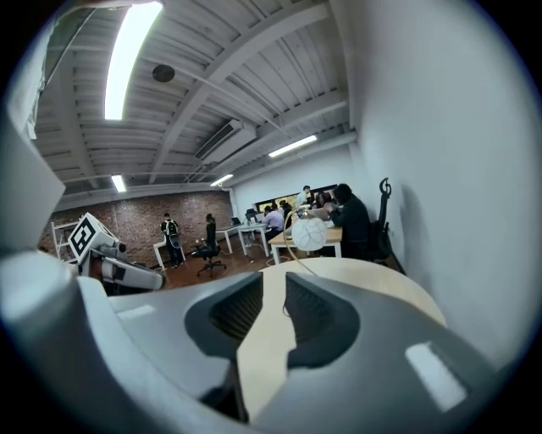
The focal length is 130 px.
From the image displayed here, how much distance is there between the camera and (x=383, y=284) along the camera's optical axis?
407 mm

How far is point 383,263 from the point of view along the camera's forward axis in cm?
135.8

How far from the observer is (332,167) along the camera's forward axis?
3.56 metres

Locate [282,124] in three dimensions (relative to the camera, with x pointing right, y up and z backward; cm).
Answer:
(20.9, 184.0, -233.9)

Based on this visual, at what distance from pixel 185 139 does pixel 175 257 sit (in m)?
3.34

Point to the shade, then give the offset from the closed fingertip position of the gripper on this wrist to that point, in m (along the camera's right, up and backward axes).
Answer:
(309, 233), offset (0.130, -0.015, -0.302)

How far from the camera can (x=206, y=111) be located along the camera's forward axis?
1.71 meters

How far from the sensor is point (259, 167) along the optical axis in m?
4.40

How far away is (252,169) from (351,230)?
4.10 metres

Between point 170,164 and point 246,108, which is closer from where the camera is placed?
point 246,108

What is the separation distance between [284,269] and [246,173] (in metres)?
4.50

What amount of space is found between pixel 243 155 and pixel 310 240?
13.288 feet

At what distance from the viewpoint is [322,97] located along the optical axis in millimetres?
1810

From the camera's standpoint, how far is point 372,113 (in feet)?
3.75

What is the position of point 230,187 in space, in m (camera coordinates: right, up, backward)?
(-1.937, 1.172, -5.735)

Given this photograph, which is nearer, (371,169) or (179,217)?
(371,169)

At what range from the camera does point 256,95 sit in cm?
169.4

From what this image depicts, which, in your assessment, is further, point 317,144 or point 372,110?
point 317,144
